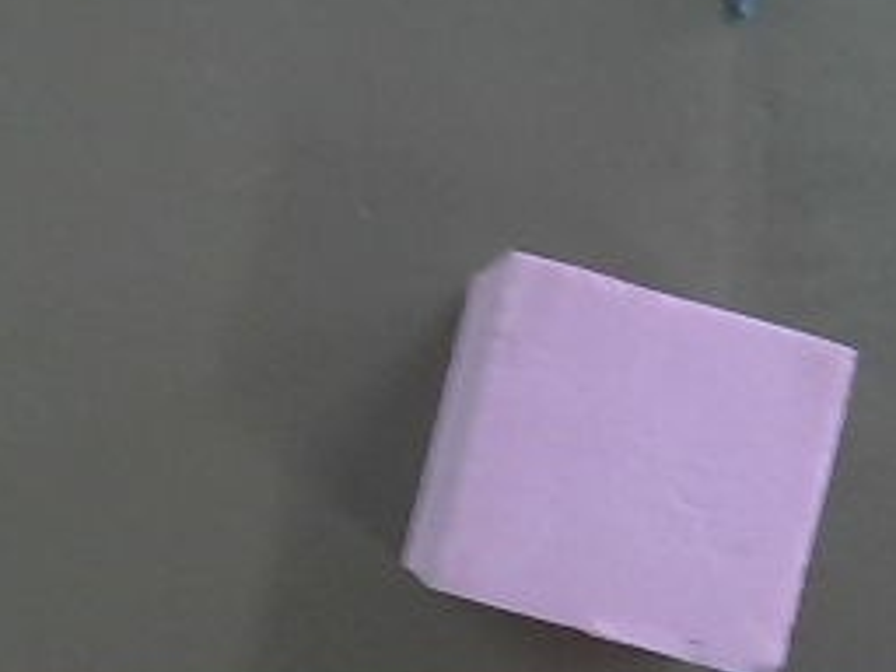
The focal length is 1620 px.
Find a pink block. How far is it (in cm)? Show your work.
Location: (631, 456)
Opposite edges: (584, 628), (675, 298)
Size in the image = √((675 - 584)² + (628 - 298)²) = 342 px
Real size ≈ 5.9 cm
Depth = focal length · real size / size in the image = 1620 · 5.9 / 342 = 27.9 cm
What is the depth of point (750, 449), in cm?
28.0
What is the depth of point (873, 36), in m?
0.343
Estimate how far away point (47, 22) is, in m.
0.328
